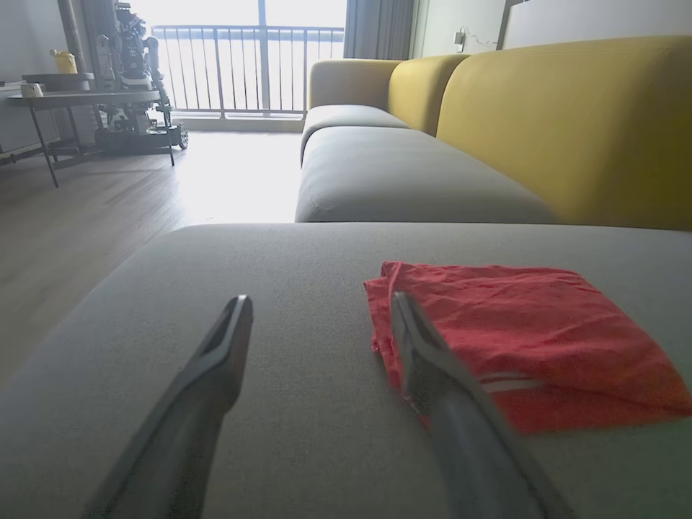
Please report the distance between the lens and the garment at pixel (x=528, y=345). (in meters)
0.247 m.
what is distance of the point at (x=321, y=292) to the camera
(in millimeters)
361 mm.
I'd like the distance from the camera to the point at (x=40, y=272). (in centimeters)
107.4 cm.
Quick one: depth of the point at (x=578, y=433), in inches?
9.6 in.
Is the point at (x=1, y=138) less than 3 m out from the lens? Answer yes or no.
Yes.
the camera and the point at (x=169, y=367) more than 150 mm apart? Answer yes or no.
Yes.
